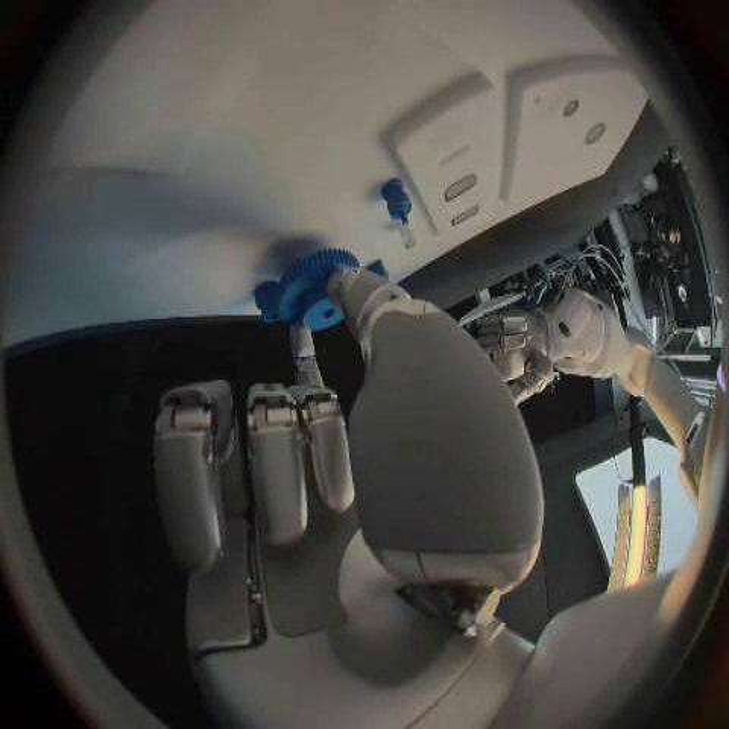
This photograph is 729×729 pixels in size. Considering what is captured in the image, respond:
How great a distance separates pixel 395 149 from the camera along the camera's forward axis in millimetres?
72

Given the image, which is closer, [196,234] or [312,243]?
[196,234]

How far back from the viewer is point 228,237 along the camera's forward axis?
0.286 feet

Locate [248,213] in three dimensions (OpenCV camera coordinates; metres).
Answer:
(-0.054, -0.059, 0.081)

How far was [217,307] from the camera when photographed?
0.139 metres

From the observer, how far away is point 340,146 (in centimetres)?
6.9

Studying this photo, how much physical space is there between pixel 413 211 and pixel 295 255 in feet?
0.286

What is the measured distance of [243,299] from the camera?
15.0 cm

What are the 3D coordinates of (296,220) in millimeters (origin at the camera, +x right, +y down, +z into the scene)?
(-35, -64, 101)

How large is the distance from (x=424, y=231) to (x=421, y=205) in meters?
0.040

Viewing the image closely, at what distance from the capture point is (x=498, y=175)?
9.7cm

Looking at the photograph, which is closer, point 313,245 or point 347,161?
point 347,161

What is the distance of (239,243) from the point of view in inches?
3.74

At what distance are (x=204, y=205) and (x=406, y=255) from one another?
0.173 meters

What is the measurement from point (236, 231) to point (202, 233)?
1.8 cm

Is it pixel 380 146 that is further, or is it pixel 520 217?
pixel 520 217

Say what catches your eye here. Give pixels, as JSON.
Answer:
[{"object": "gear", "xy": [309, 286]}]

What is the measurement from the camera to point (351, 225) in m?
0.123
